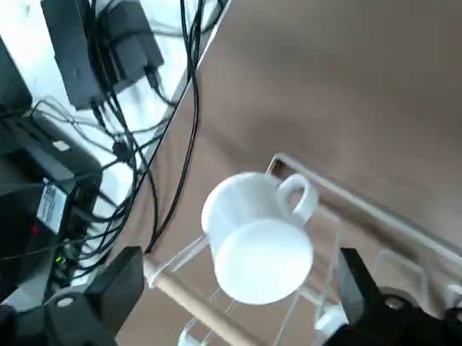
Relative to the cup rack at x=370, y=227, tell me if the white cup at x=257, y=236 is right or left in the image.
Answer:
left
To get the white cup at x=257, y=236 over to the cup rack at x=370, y=227, would it have to move closer to the camera or farther from the camera?
Answer:
farther
